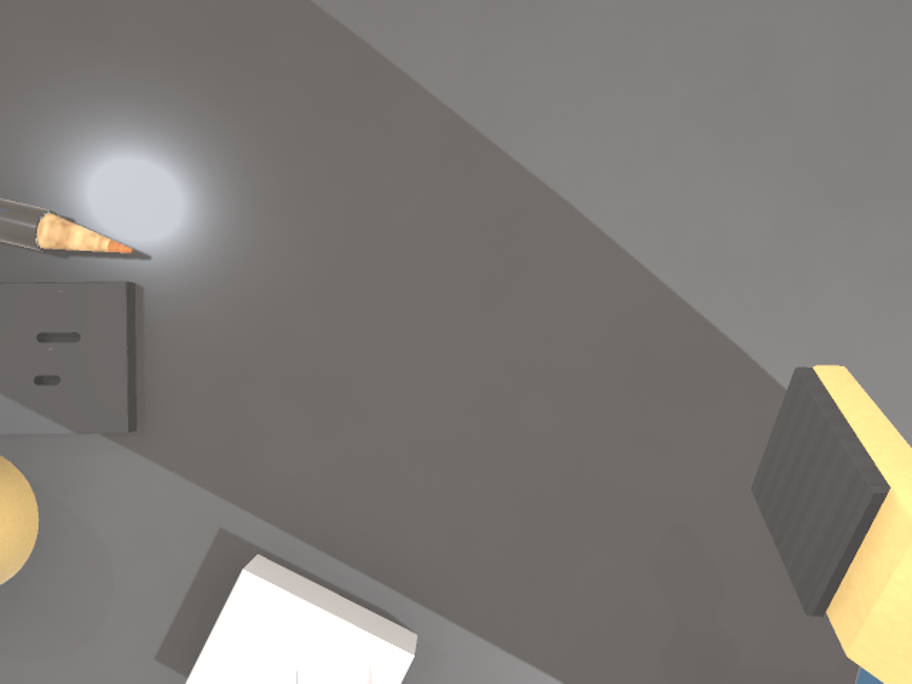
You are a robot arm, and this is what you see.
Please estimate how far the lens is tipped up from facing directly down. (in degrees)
Approx. 1 deg.
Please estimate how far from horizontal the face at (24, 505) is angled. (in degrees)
Approx. 90 deg.
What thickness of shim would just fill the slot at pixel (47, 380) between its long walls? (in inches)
Approx. 0.2 inches.
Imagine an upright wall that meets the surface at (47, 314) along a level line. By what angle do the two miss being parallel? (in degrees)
Approx. 90 deg.
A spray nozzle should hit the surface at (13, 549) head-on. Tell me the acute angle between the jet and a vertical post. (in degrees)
Approx. 90 deg.
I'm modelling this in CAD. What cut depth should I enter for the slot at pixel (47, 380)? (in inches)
Approx. 0.3 inches.
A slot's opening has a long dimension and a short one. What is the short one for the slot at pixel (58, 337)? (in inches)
Approx. 0.2 inches.
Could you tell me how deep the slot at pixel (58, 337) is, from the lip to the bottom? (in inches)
Approx. 0.3 inches.
